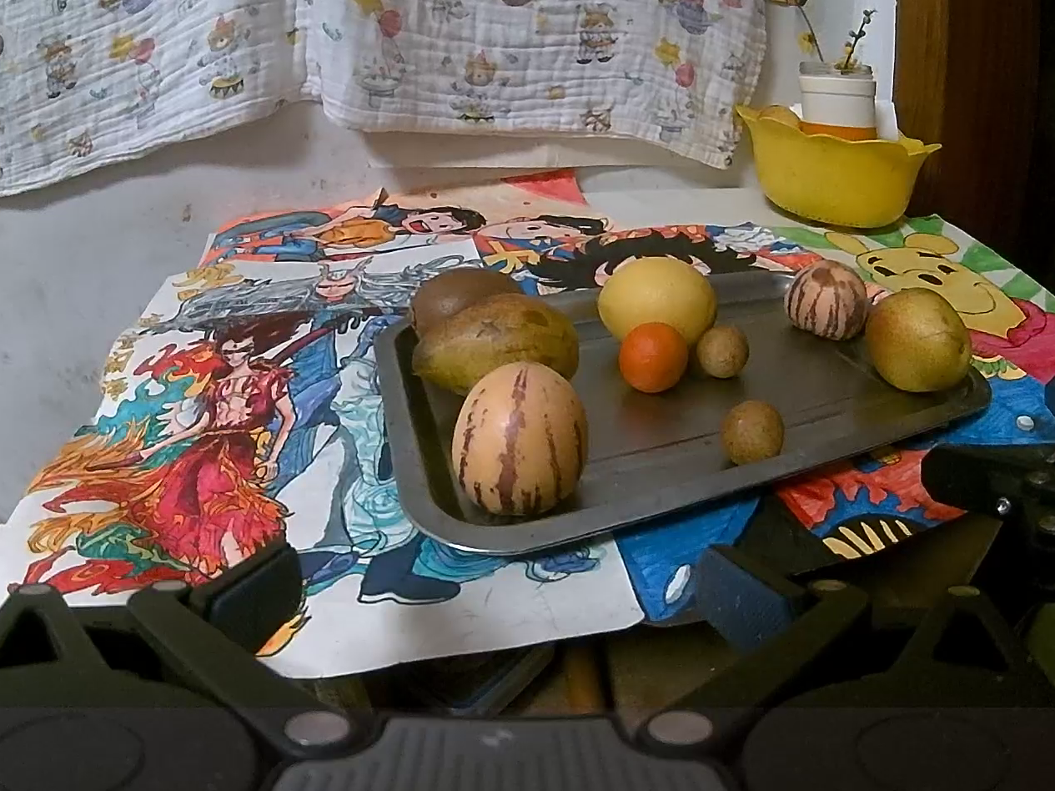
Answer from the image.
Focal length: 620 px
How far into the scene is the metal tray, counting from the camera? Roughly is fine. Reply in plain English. 259 mm, roughly.
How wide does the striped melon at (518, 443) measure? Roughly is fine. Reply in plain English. Just about 47 mm.
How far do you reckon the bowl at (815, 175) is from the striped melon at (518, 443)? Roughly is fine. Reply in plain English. Roughly 472 mm in a straight line.
